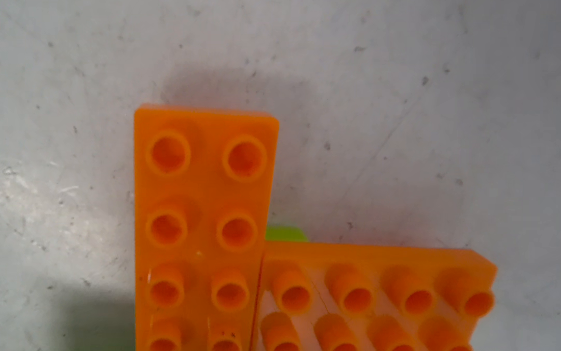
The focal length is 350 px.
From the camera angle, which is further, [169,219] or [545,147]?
[545,147]

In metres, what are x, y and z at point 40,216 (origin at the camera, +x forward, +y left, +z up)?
(0.089, 0.069, -0.011)

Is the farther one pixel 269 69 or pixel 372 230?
pixel 372 230

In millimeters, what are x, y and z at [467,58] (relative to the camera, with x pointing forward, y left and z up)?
(107, -48, 28)

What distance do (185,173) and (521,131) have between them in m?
0.10

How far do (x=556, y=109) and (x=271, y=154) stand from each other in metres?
0.09

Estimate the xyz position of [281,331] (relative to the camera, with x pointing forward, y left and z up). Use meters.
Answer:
(0.090, 0.000, -0.038)

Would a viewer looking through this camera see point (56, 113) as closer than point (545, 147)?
Yes

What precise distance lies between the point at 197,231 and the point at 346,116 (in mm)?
51

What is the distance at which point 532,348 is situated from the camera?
14.5cm

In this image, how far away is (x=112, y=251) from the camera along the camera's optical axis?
0.317 feet

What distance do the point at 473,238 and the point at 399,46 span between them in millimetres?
63

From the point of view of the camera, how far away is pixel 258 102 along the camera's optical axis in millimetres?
96

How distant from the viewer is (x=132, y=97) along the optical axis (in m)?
0.09

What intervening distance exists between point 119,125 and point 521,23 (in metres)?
0.11

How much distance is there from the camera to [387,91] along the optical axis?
10.4cm

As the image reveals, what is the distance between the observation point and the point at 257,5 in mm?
90

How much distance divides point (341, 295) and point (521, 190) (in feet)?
0.23

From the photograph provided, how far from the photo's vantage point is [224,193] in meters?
0.08

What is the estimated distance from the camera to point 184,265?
3.20 inches

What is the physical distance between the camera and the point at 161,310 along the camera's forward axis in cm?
8.3
